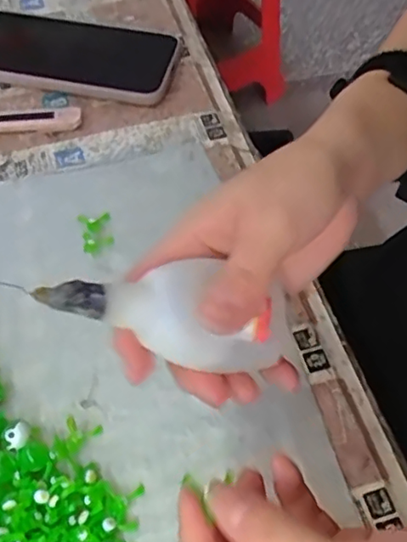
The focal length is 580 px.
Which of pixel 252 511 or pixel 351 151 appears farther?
pixel 351 151

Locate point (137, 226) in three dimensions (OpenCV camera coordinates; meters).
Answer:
(-0.044, -0.029, 0.387)

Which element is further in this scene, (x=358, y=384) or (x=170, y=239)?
(x=358, y=384)

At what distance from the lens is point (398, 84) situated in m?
0.30

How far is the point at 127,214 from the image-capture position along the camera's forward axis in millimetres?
392

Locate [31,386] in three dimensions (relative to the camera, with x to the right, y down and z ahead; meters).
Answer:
(-0.094, 0.064, 0.318)

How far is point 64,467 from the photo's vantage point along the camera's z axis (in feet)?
0.95

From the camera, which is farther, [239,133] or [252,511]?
[239,133]

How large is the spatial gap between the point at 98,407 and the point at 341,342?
144mm

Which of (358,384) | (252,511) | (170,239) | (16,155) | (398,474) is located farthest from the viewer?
(16,155)

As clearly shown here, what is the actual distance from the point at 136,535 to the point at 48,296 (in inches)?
5.63

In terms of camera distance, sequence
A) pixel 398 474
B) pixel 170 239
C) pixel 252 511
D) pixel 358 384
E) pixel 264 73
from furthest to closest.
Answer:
pixel 264 73 → pixel 358 384 → pixel 398 474 → pixel 170 239 → pixel 252 511

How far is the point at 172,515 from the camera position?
0.28m

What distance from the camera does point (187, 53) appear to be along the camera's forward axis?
0.49 m

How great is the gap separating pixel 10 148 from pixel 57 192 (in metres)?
0.06

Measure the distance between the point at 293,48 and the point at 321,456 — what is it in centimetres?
178.4

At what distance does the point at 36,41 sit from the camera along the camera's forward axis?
1.585ft

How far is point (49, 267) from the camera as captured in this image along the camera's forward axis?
366mm

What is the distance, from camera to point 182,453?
294mm

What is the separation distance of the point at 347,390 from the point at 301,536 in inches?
5.55

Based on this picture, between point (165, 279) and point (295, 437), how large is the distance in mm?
131

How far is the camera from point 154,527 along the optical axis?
10.78 inches

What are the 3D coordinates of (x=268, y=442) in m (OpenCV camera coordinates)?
(0.033, 0.089, 0.296)
